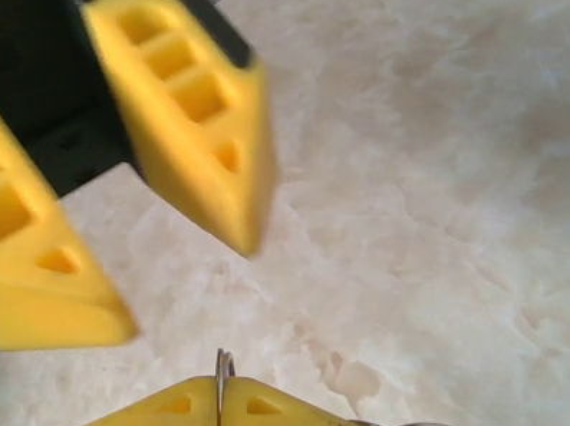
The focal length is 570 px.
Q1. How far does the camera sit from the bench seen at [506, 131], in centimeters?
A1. I'd estimate 41.6 centimeters.

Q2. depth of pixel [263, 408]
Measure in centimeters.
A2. Roughly 8.2 centimeters from the viewpoint.

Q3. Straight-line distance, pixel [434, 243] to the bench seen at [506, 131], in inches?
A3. approx 3.9 inches

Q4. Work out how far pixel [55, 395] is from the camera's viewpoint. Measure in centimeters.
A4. About 46.0 centimeters.

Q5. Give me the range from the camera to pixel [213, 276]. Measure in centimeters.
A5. Looks like 46.1 centimeters.

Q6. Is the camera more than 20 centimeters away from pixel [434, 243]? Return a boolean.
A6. true

